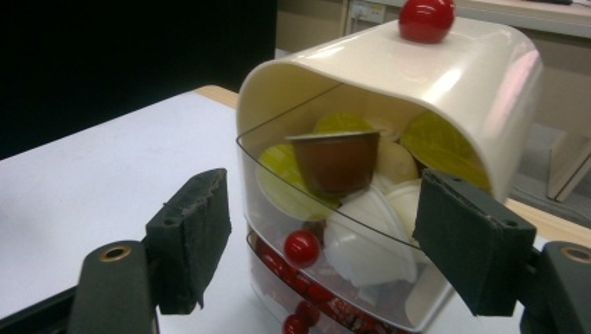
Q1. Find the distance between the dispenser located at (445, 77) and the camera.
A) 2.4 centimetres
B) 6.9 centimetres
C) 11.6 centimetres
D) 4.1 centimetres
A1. C

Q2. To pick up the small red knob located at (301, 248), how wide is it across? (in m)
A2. 0.016 metres

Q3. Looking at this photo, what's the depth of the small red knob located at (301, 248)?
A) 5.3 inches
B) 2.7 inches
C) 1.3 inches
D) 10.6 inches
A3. A

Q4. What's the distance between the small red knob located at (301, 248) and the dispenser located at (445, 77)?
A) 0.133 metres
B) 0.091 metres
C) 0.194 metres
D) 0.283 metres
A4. B

